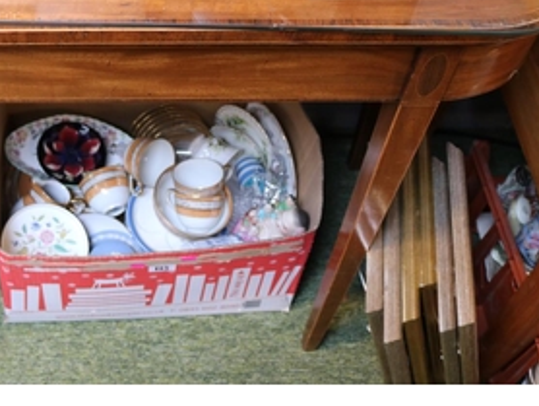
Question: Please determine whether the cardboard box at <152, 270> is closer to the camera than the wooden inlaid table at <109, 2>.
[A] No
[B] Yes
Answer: A

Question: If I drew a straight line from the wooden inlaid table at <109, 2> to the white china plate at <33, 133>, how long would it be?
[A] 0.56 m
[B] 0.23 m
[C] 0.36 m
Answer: A

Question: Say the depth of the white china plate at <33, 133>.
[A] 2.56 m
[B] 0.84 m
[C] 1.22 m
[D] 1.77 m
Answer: D

